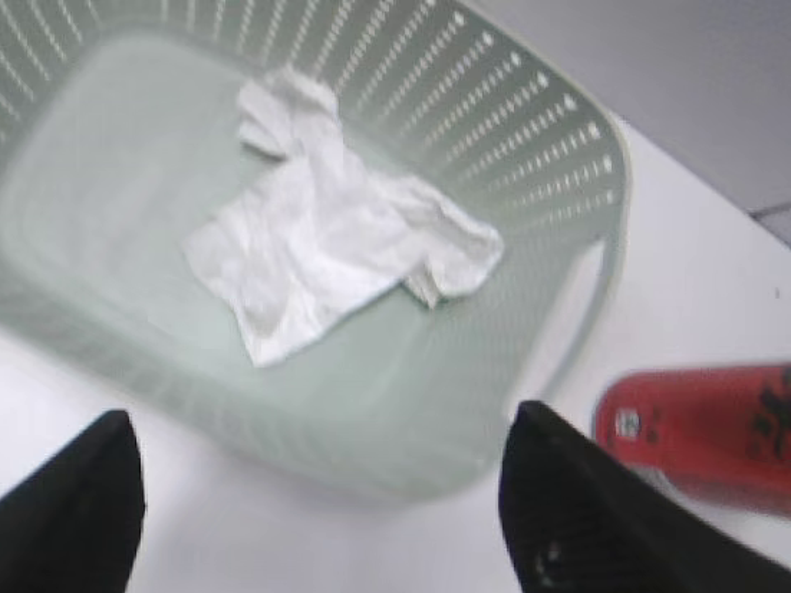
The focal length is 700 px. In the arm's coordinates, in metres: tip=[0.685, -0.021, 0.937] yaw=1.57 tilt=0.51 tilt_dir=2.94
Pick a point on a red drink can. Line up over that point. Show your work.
Red drink can: at (705, 430)
Where the gripper would land: (278, 412)
Error right in the picture ≈ 0.140 m
Error up in the picture ≈ -0.004 m
Picture right, in the arm's axes = (cos(yaw), sin(yaw)) = (cos(1.57), sin(1.57)) = (0.001, 1.000)
Picture up, in the arm's axes = (-sin(yaw), cos(yaw)) = (-1.000, 0.001)
Move = error right × picture right + error up × picture up = 0.140 × (0.001, 1.000) + (-0.004) × (-1.000, 0.001) = (0.004, 0.140) m
New position = tip + move = (0.685, -0.021) + (0.004, 0.140) = (0.689, 0.119) m
Length of the move = √(0.004² + 0.140²) = 0.140 m
Lined up already (within 0.02 m)? 0.140 ≥ 0.02, so no
